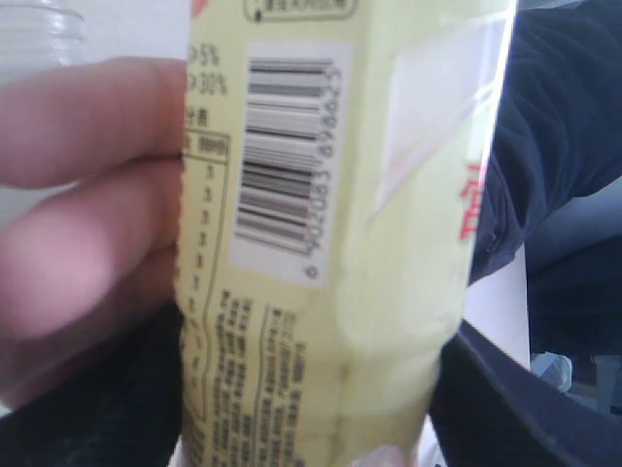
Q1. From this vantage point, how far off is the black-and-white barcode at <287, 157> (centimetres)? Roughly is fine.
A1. Roughly 8 centimetres

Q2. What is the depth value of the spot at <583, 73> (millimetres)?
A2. Roughly 434 millimetres

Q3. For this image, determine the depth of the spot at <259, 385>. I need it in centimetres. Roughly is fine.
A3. Roughly 8 centimetres

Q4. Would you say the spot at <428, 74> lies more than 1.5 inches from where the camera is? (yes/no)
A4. Yes

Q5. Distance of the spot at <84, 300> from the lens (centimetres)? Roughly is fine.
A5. Roughly 8 centimetres

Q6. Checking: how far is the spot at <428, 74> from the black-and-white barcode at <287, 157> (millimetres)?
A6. Roughly 25 millimetres

